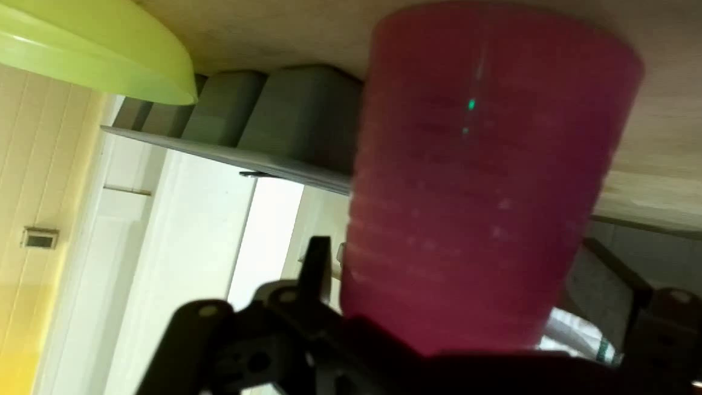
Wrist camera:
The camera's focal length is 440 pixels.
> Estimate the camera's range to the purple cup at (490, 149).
3.9 inches
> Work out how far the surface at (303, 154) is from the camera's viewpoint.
6.3 inches
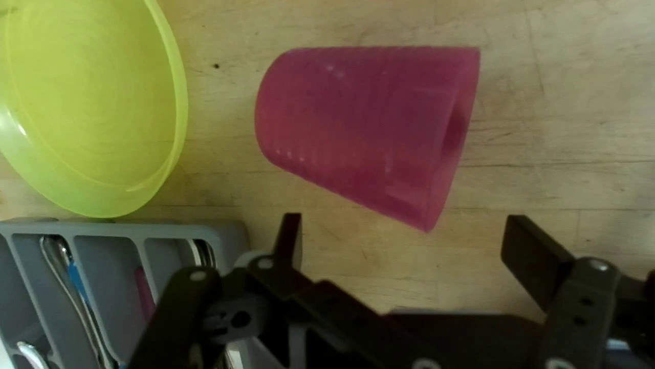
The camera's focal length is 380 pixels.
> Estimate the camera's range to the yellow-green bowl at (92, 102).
10.4 inches
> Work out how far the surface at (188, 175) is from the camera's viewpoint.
10.2 inches
